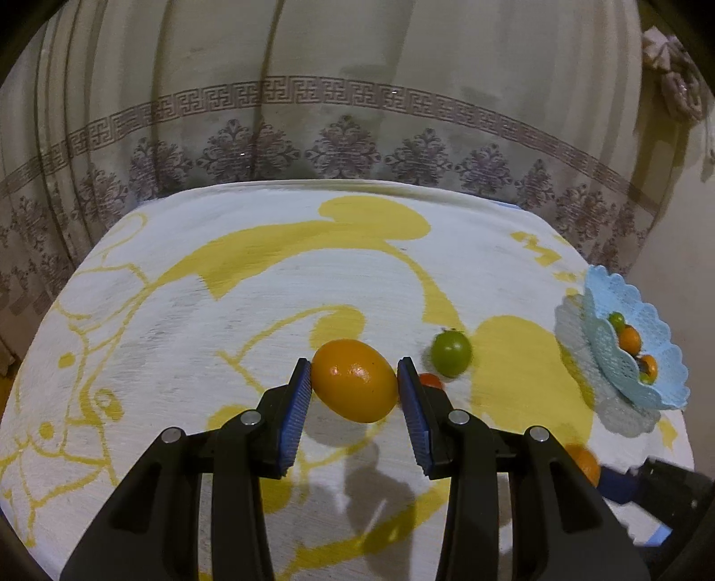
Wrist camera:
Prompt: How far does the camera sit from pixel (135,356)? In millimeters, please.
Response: 164 mm from the camera.

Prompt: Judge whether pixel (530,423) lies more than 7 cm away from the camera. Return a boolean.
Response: True

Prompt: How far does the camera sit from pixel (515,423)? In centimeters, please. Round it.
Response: 17 cm from the camera.

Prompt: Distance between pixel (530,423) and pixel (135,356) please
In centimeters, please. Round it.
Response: Straight line: 32 cm.

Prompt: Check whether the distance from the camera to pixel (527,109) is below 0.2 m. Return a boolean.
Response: False

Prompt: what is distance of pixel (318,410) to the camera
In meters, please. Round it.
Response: Its depth is about 0.17 m.

